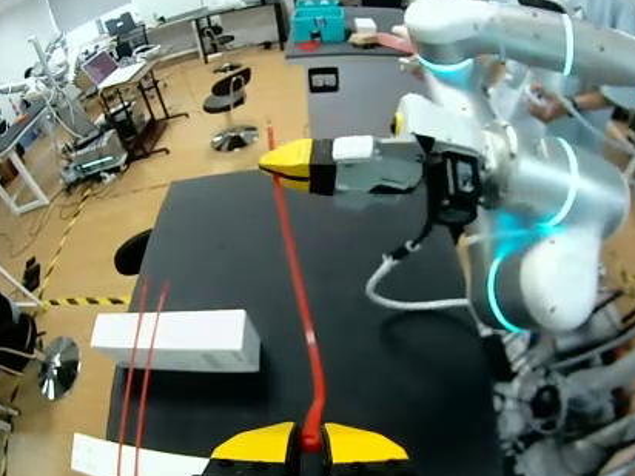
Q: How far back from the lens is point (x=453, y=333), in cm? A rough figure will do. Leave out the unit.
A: 53
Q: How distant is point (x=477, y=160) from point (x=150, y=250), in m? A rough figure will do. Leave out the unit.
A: 0.69
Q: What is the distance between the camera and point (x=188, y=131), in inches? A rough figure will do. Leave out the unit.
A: 103
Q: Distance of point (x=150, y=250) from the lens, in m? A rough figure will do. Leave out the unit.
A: 0.70
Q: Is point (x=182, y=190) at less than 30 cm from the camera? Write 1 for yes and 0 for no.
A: 0
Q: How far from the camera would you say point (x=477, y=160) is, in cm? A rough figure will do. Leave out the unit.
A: 25
